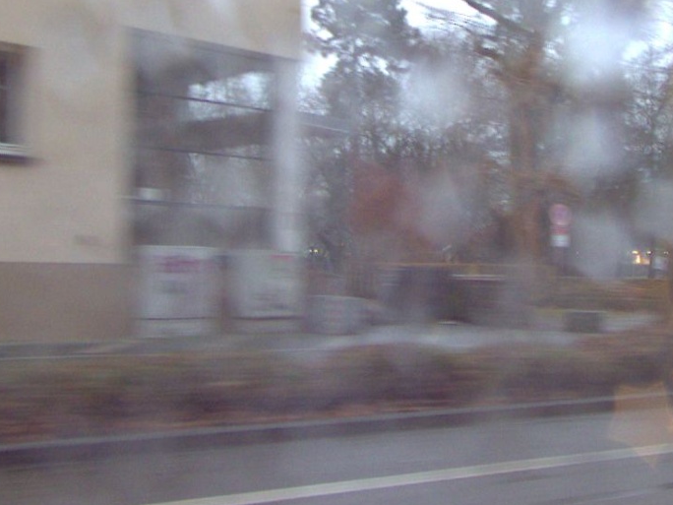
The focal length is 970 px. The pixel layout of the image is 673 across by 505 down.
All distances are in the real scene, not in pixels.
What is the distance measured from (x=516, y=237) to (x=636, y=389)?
23.2 metres

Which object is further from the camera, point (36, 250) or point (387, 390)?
point (36, 250)

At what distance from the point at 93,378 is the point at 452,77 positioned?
28403 mm

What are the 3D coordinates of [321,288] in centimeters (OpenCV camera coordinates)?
(-26, 61, 1696)

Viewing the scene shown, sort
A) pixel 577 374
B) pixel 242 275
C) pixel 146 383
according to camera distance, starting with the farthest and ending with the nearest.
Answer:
pixel 242 275
pixel 577 374
pixel 146 383

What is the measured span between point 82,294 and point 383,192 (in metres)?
20.5

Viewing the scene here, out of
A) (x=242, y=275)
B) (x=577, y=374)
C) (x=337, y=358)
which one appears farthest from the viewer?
(x=242, y=275)

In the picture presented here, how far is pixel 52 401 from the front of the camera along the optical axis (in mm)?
7717

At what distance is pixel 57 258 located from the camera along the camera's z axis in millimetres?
14358

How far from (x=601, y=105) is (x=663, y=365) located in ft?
70.4

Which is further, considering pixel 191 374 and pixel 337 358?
pixel 337 358

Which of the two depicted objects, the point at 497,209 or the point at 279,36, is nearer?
the point at 279,36

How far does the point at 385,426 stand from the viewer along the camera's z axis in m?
8.93

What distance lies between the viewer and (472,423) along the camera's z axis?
9459 millimetres

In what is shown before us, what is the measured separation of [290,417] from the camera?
326 inches

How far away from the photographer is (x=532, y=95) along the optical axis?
32.0m

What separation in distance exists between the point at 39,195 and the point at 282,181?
4.58m

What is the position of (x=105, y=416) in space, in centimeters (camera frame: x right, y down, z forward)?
(-182, 125, 767)

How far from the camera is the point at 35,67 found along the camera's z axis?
46.2ft

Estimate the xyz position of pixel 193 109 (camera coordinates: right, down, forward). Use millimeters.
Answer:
(-2897, -2782, 19684)

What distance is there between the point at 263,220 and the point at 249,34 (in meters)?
3.12

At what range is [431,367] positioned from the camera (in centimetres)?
956

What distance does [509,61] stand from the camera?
30937 mm
